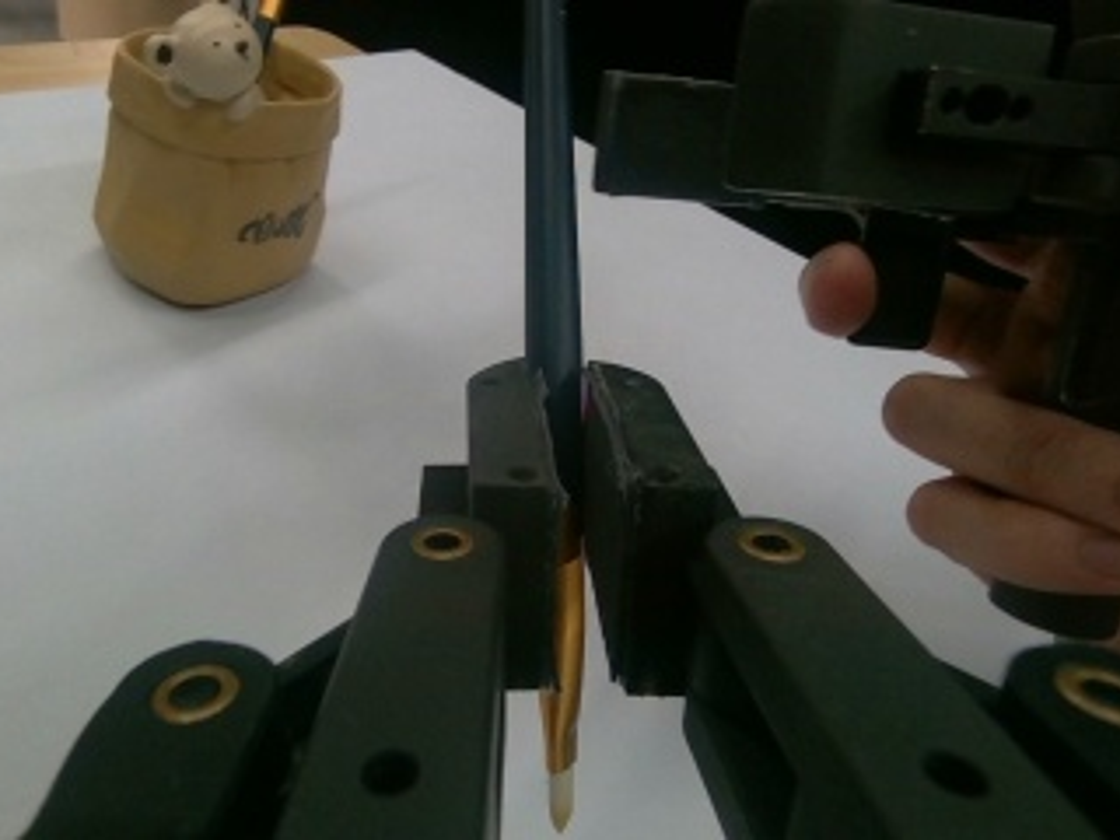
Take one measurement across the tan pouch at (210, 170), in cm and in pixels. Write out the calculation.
True size ≈ 7.3 cm
Edge pixels: (108, 158), (323, 184)
Apparent size = √((323 - 108)² + (184 - 158)²) = 217 px
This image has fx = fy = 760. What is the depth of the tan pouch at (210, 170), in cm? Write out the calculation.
Distance from the camera = focal length · true size / apparent size = 760 · 7.3 / 217 = 25.6 cm
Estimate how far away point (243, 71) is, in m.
0.226
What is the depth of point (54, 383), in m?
0.235
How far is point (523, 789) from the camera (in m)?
0.181
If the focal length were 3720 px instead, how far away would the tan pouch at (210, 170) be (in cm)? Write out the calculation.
Distance from the camera = focal length · true size / apparent size = 3720 · 7.3 / 217 = 125.1 cm
